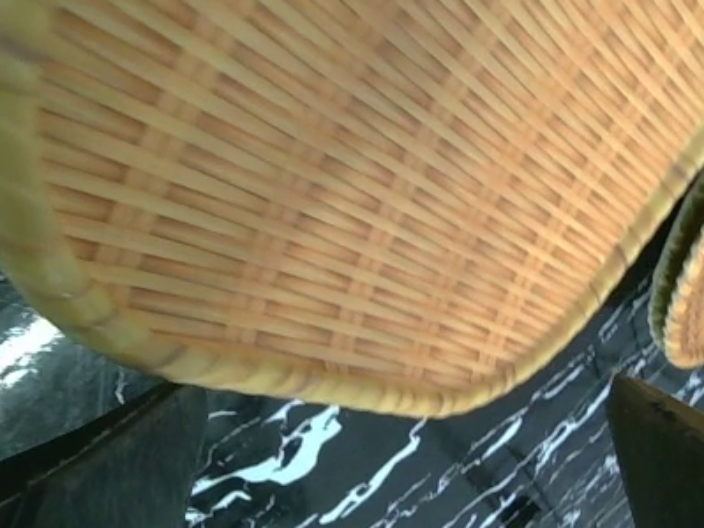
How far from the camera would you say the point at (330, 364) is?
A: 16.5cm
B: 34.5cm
A: 16.5cm
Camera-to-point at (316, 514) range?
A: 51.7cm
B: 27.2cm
B: 27.2cm
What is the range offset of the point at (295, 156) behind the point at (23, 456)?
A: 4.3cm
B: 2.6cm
A: 4.3cm
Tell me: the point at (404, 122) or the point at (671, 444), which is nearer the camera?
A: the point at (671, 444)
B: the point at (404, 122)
A: the point at (671, 444)
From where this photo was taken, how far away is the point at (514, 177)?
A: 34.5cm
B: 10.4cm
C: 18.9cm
C: 18.9cm
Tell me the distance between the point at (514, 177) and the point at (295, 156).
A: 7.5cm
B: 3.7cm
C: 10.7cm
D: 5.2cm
A: 7.5cm
